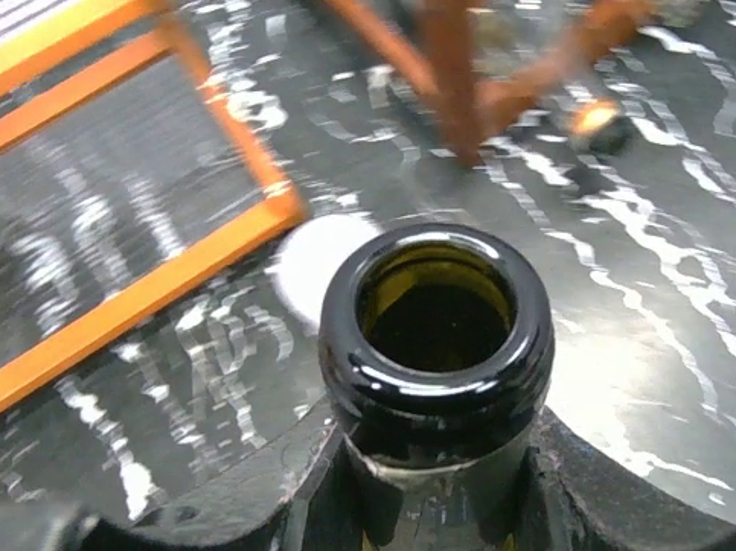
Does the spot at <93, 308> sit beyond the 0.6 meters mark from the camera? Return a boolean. False
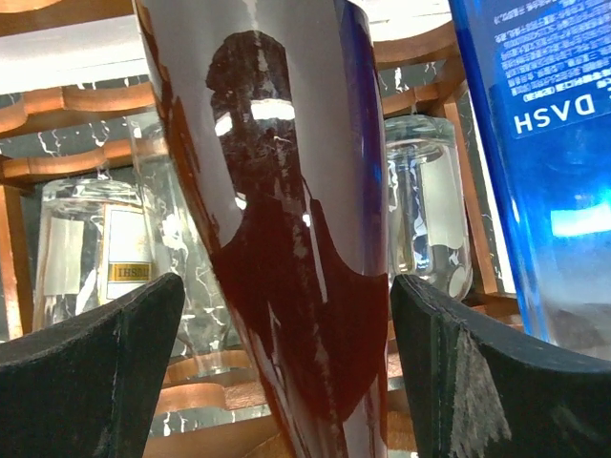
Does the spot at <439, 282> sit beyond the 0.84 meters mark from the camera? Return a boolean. False
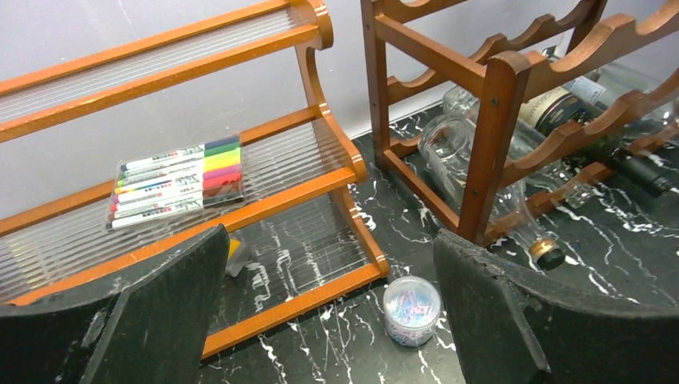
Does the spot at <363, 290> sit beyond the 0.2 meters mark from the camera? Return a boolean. True
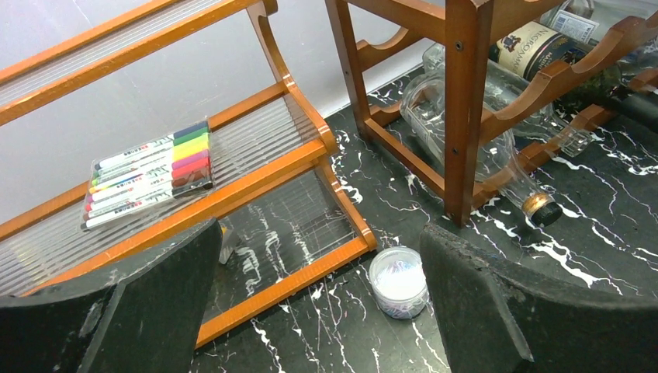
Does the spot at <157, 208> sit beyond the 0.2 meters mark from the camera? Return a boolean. True
